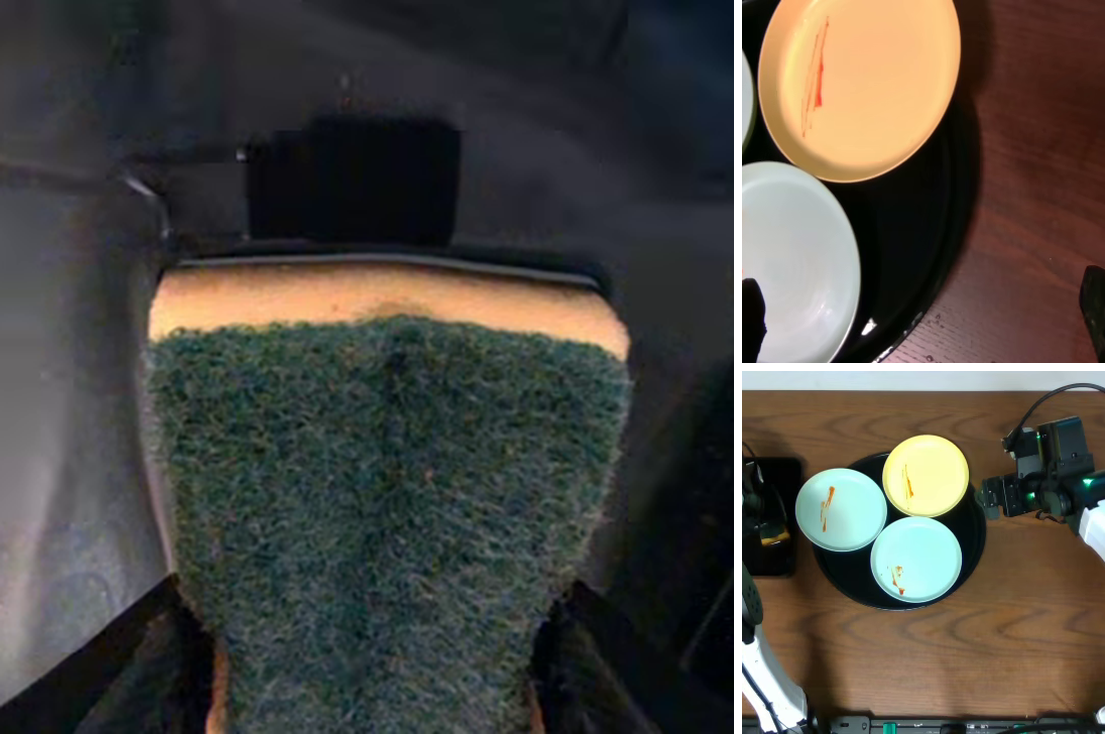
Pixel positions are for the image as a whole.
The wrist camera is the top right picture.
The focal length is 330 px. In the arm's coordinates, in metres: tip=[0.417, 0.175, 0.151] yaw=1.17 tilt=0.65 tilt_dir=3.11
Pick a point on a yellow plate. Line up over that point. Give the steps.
Yellow plate: pixel (860, 86)
Spot straight below the gripper: (967, 261)
Gap right in the picture: about -0.083 m
Gap up in the picture: about 0.141 m
Picture right, in the arm's axes = (cos(yaw), sin(yaw)) = (cos(1.17), sin(1.17)) = (0.390, 0.921)
Picture up, in the arm's axes = (-sin(yaw), cos(yaw)) = (-0.921, 0.390)
Move = gap right * picture right + gap up * picture up = -0.083 * (0.390, 0.921) + 0.141 * (-0.921, 0.390) = (-0.162, -0.021) m
Target = tip + move = (0.417, 0.175) + (-0.162, -0.021) = (0.255, 0.154) m
Distance to move = sqrt((-0.162)^2 + (-0.021)^2) = 0.163 m
Lined up before the move (within 0.02 m)? 0.163 >= 0.02, so no
